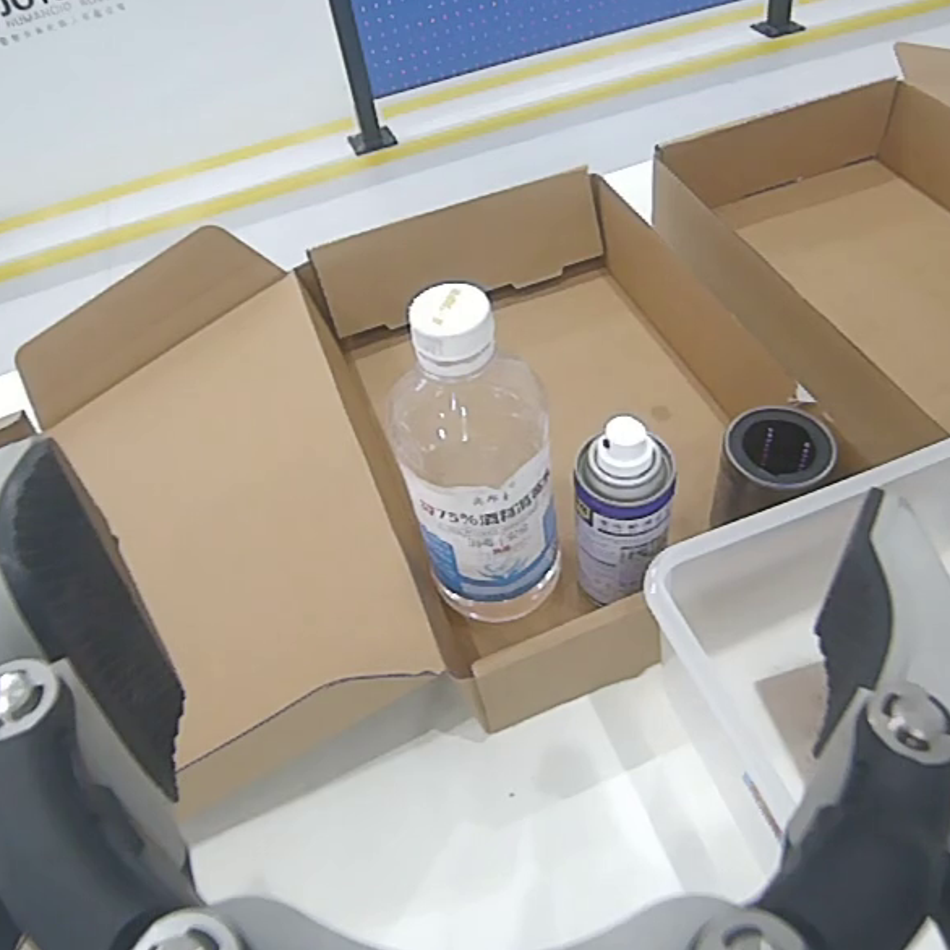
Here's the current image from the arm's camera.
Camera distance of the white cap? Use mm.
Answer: about 274 mm
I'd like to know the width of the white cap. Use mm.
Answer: about 30 mm
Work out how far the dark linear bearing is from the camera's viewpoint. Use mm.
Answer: about 380 mm
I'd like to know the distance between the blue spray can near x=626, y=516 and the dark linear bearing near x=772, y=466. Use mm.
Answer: about 95 mm
